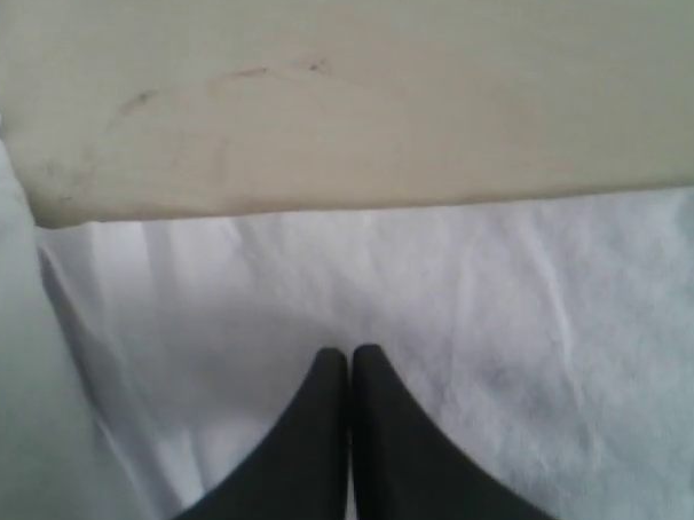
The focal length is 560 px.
- depth order the point at column 301, row 501 vs the point at column 394, row 286 - farther: the point at column 394, row 286
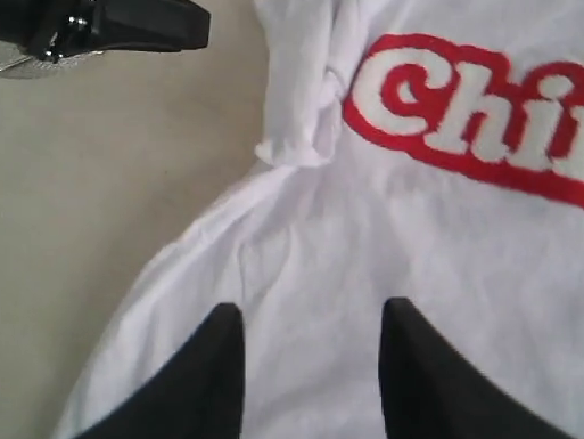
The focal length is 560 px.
- depth order the point at column 229, row 72 vs the point at column 305, row 241 - farther: the point at column 229, row 72
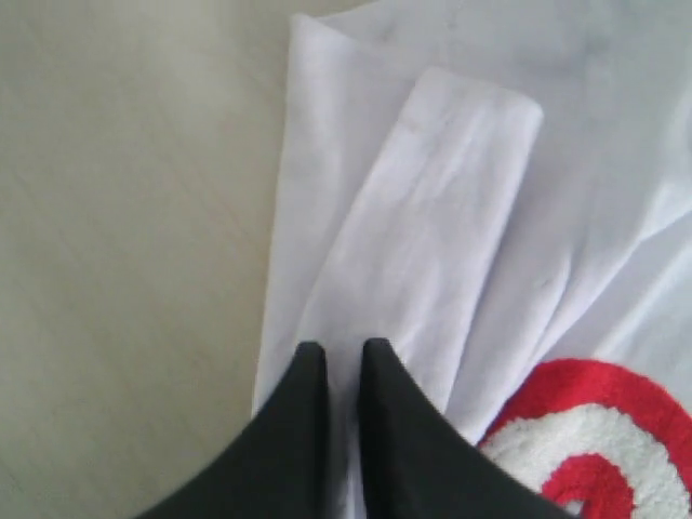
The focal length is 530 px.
- depth order the point at column 569, row 340 vs the point at column 400, row 382 - farther: the point at column 569, row 340
